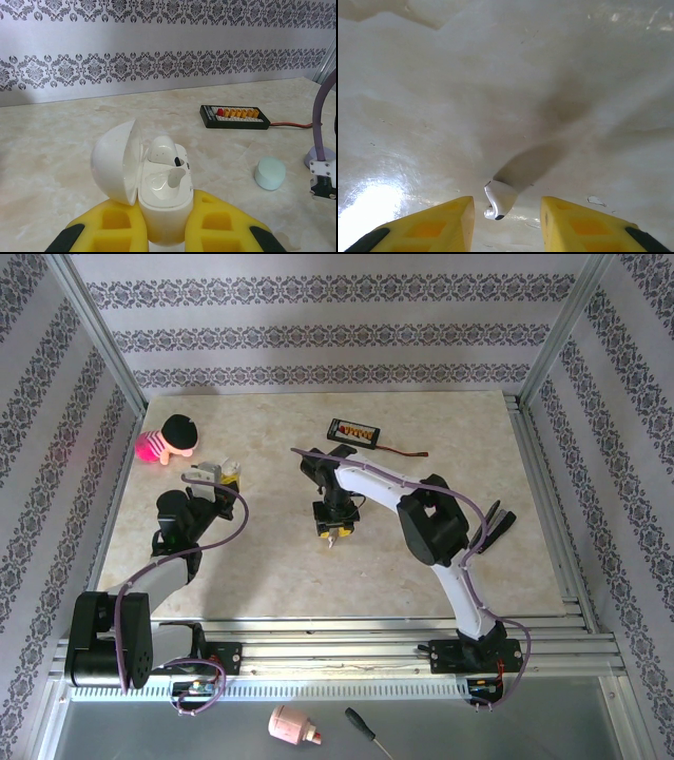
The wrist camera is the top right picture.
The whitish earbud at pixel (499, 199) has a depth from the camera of 9.8 centimetres.
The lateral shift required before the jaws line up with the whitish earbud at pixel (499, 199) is 0.4 centimetres to the left.
